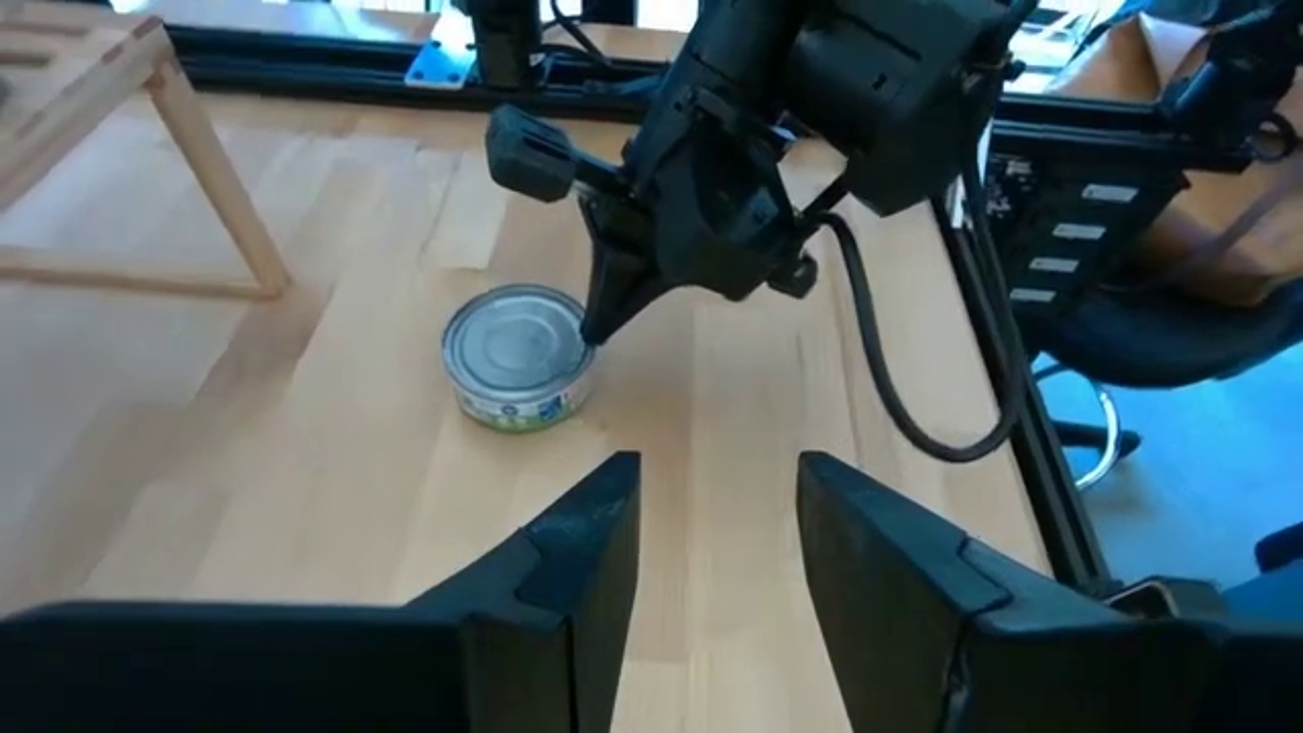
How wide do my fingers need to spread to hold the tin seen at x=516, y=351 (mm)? 72mm
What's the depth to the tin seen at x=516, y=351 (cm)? 36.3cm
